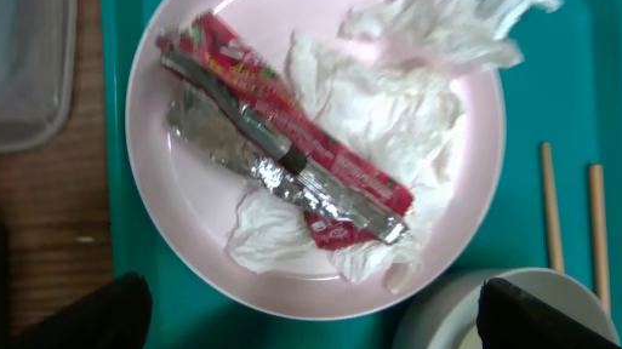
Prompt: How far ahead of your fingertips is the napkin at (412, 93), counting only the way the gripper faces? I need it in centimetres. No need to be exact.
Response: 14 cm

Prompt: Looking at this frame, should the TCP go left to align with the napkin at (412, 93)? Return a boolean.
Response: false

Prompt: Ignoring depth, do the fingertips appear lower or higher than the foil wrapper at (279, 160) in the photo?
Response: lower

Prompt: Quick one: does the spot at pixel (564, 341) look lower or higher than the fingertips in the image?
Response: lower

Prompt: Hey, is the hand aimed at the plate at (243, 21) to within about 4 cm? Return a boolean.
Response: false

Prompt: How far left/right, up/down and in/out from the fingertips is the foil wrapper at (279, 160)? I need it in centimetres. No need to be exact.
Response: left by 1 cm, up by 0 cm, forward by 6 cm

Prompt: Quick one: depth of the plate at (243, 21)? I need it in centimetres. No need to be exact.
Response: 19 cm

